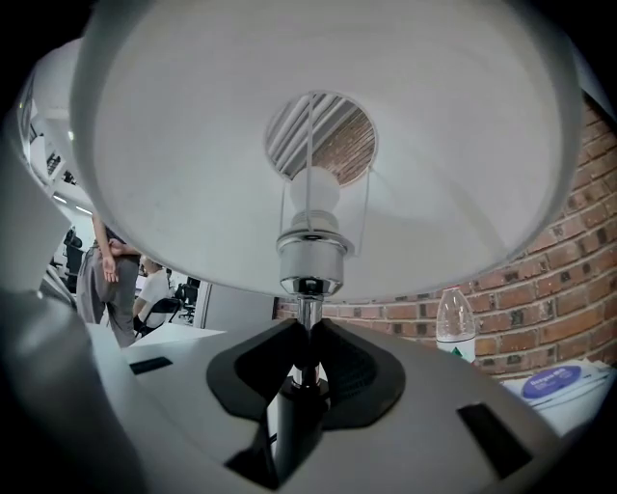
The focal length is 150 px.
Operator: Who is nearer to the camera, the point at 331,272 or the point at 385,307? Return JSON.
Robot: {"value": "point at 331,272"}
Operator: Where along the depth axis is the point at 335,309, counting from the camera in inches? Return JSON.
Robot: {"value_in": 26.4}
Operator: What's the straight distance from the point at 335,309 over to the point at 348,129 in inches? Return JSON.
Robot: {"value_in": 54.2}
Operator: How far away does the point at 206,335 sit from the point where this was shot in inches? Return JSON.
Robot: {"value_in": 19.8}
